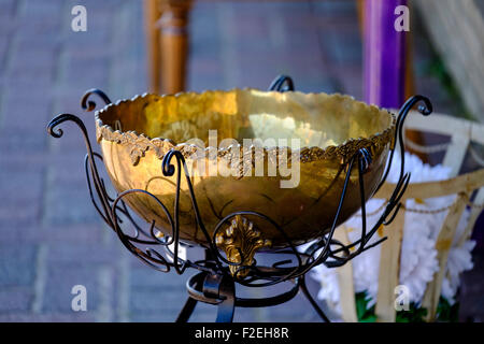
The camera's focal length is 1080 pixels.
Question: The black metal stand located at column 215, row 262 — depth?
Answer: 1206 millimetres

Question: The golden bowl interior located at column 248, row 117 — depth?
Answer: 1368 millimetres

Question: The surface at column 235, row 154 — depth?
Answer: 1074 millimetres

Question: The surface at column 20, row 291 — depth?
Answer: 1769 millimetres

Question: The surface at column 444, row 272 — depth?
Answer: 1512 millimetres

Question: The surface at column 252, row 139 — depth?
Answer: 1367 millimetres

